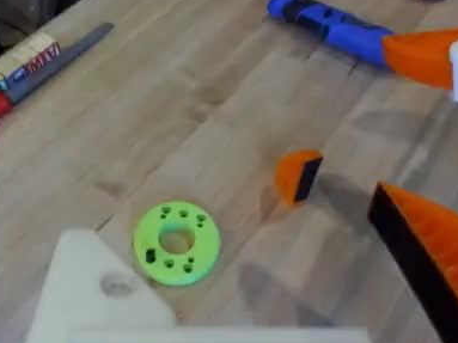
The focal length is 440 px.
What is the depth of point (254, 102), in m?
0.571
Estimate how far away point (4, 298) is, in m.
0.441
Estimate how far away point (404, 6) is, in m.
0.663
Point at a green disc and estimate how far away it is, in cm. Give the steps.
Location: (177, 220)
Opposite edges: (147, 213), (207, 273)
Span in pixels = √((207 - 147)² + (273 - 213)²) = 85 px
Actual span ≈ 8.9 cm
Depth = focal length · actual span / span in pixels = 440 · 8.9 / 85 = 46.1 cm
